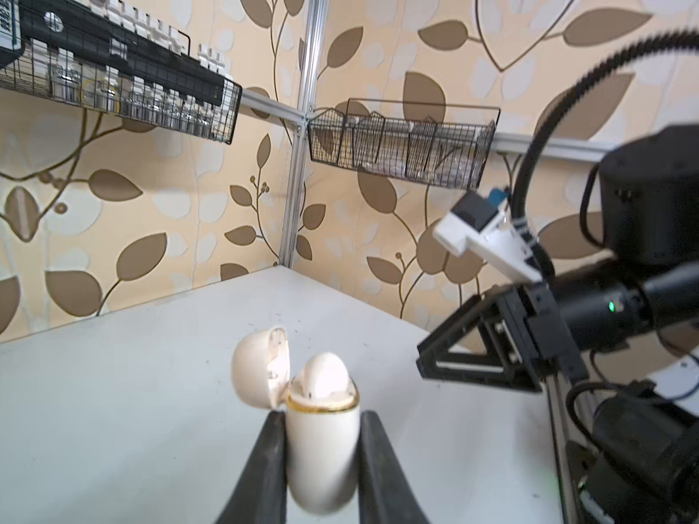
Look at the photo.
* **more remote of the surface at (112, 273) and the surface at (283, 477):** the surface at (112, 273)
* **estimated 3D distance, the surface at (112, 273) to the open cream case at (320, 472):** 63 cm
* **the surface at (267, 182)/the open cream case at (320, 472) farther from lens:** the surface at (267, 182)
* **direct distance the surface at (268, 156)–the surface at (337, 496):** 81 cm
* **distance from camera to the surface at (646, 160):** 20 cm
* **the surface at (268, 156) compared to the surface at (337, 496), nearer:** the surface at (337, 496)
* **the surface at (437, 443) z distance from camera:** 41 cm
